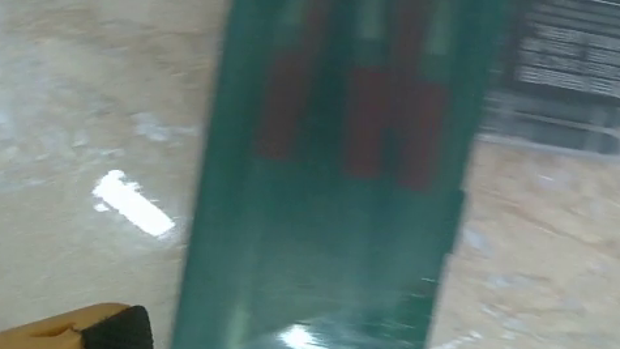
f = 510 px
If this photo were flipped horizontally, would the thin dark book @ 588,47 appear on the left or right side of the gripper?
Options: left | right
left
Would the thin dark book @ 588,47 be left of centre in a horizontally flipped copy of this image?
Options: no | yes
yes
